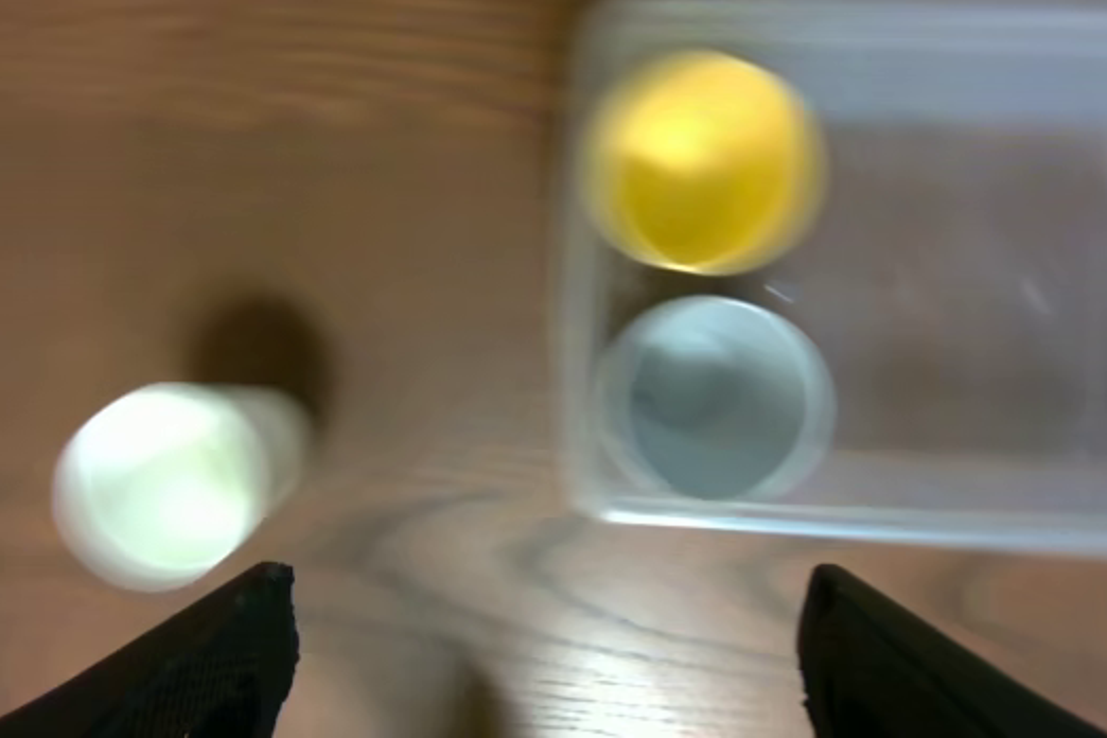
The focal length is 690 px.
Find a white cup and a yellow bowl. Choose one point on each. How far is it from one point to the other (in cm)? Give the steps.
White cup: pixel (713, 376), depth: about 33.6 cm
Yellow bowl: pixel (705, 155), depth: about 28.8 cm
Gap in the image plane: about 9.5 cm
Depth gap = 33.6 - 28.8 = 4.8 cm
Total distance = sqrt(gap in the image plane^2 + depth gap^2) = sqrt(9.5^2 + 4.8^2) = 10.6 cm
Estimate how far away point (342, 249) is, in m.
0.350
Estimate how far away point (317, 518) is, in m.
0.357
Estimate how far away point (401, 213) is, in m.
0.347
